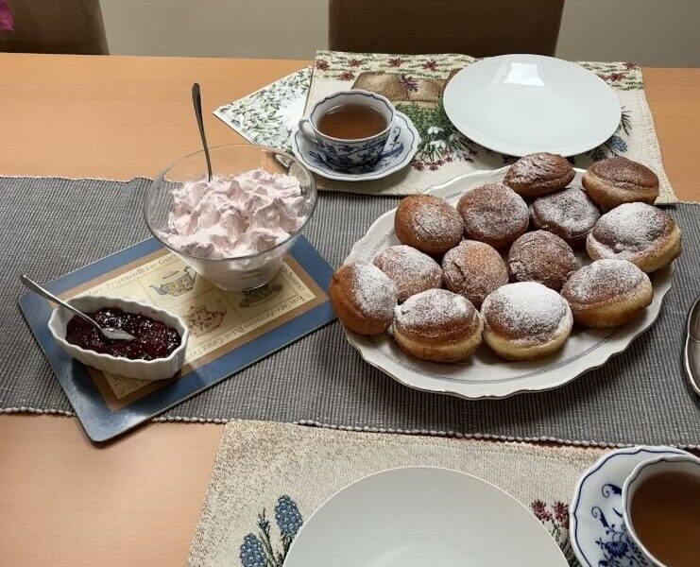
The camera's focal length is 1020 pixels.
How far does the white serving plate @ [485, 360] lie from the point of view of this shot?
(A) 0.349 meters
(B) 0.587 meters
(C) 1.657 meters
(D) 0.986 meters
D
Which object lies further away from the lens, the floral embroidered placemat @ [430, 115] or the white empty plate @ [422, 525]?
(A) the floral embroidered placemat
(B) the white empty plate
A
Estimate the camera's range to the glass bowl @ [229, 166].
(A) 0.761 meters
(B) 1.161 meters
B
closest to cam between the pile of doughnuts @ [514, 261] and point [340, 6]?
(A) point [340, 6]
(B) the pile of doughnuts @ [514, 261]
B
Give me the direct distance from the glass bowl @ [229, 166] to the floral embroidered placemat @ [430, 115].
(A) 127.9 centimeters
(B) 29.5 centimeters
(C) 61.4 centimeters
B
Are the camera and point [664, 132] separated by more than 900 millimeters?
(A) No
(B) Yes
B
